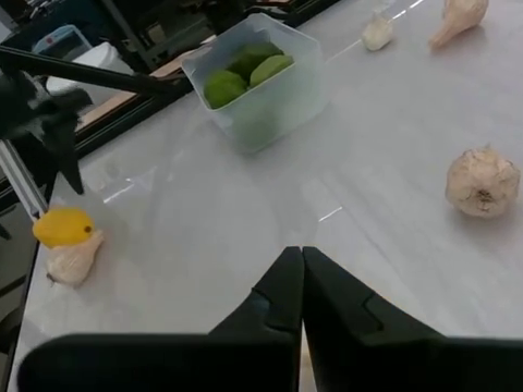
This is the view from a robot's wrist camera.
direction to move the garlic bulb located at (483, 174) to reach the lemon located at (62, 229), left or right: left
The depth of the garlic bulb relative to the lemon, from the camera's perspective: closer.
